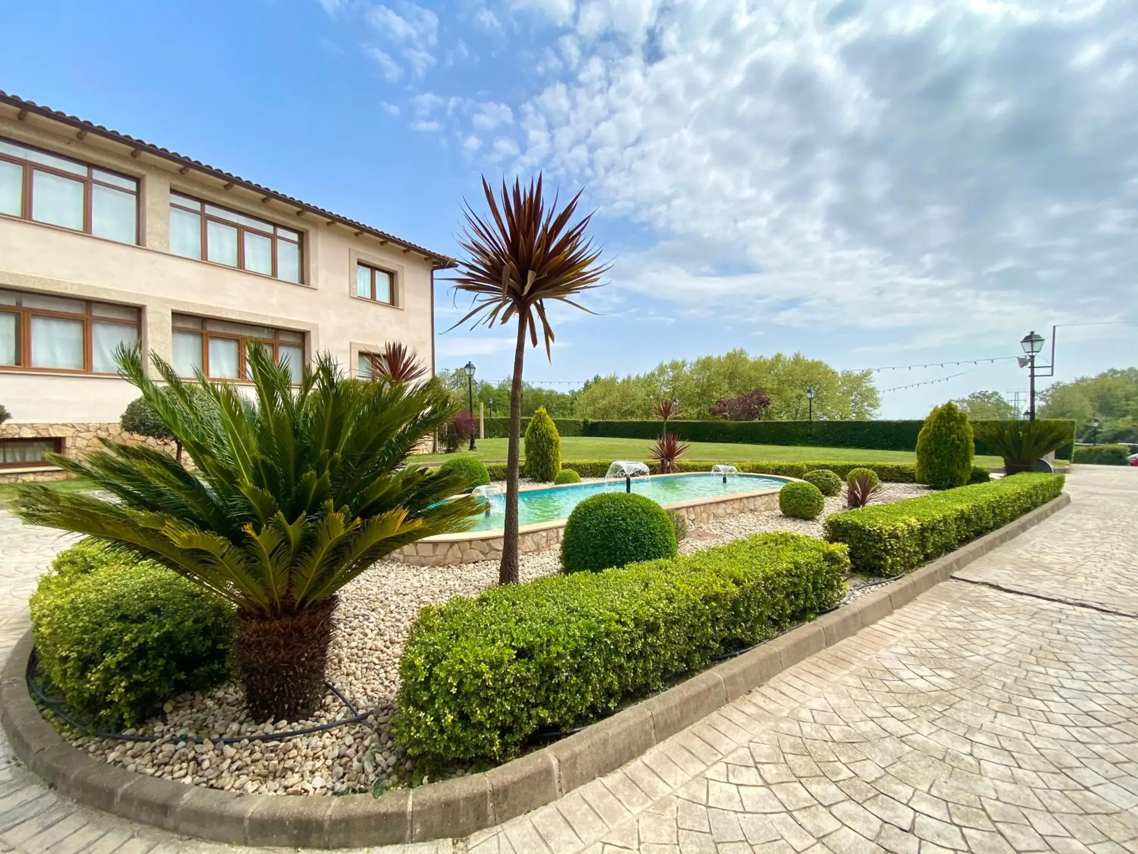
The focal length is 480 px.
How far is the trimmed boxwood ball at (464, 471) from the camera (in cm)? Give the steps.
Opposite edges: (449, 459), (488, 484)
Real size ≈ 30.6 cm
Size in pixels = √((488 - 449)² + (484 - 459)²) = 46 px
Depth = focal length × real size / size in pixels = 480 × 30.6 / 46 = 319.3 cm
